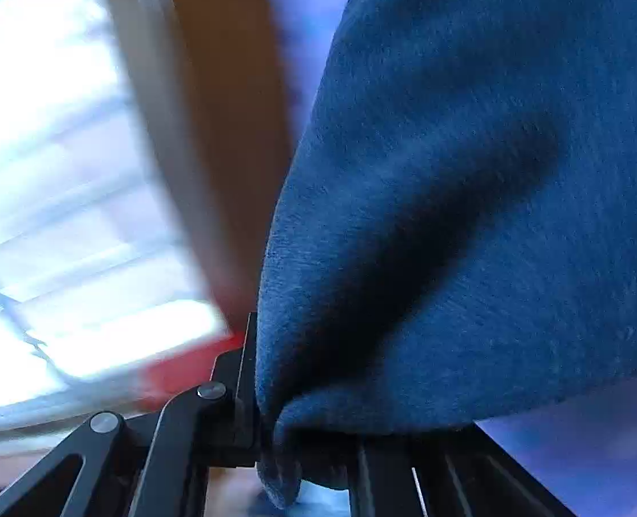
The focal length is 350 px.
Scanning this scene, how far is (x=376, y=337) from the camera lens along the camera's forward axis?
7.5 centimetres

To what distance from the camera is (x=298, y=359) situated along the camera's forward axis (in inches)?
3.03

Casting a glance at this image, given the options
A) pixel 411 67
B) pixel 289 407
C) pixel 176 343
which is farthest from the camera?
pixel 176 343

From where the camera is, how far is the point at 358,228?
0.066 meters

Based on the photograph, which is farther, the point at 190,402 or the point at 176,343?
the point at 176,343

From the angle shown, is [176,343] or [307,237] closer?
[307,237]

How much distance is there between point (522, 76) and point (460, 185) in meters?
0.025

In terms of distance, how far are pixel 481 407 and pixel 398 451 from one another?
0.020 m

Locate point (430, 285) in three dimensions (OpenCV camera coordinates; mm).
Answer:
(22, 6, 68)

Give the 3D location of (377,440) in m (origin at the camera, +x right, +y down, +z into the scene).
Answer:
(0.014, 0.041, 0.071)

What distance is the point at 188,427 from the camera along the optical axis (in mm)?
68

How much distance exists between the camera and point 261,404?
83 mm

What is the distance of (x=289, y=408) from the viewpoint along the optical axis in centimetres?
8.0

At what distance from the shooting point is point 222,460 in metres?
0.073

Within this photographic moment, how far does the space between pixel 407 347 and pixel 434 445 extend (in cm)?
2.8

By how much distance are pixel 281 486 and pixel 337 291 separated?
0.186 feet

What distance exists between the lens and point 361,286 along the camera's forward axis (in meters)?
0.069

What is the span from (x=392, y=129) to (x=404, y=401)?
5.7 cm

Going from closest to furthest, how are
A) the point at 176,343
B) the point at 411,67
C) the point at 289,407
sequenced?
the point at 411,67
the point at 289,407
the point at 176,343

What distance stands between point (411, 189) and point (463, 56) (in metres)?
0.028

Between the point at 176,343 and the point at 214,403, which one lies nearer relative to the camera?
the point at 214,403

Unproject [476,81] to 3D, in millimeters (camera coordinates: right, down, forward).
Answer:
(30, -31, 54)

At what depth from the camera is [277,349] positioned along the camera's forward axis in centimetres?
7.8
